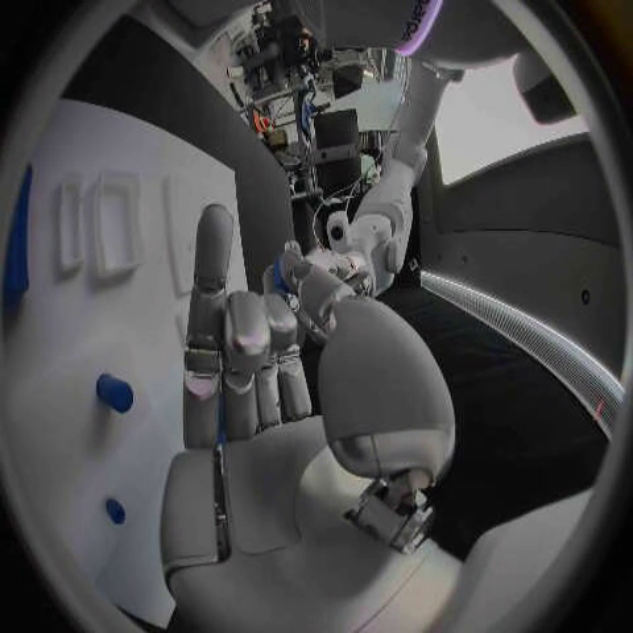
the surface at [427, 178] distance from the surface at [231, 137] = 307 cm
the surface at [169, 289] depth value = 15 cm
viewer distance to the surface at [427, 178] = 213 cm
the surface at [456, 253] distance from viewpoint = 187 cm
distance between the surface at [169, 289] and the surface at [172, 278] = 1 cm
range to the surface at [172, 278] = 16 cm
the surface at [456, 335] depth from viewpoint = 144 cm
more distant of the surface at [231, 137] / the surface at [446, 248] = the surface at [446, 248]
